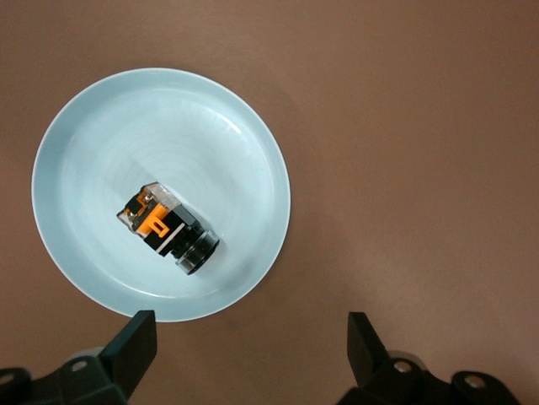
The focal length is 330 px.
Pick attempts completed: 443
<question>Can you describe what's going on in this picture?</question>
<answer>A round, pale blue plate sits on a plain brown surface, holding a small black and orange component with clear parts. The two dark fingers of a gripper reach in from the bottom corners, open and not holding anything.</answer>
<question>How much more must the gripper move forward for its fingers to be level with the switch at (164, 226)?</question>
<answer>It's 61 mm.</answer>
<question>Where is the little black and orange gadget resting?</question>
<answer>It is resting on the pale blue plate.</answer>
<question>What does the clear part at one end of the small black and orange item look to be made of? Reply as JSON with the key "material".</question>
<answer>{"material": "transparent plastic"}</answer>
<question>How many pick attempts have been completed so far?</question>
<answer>So far, 443 pick attempts have been completed.</answer>
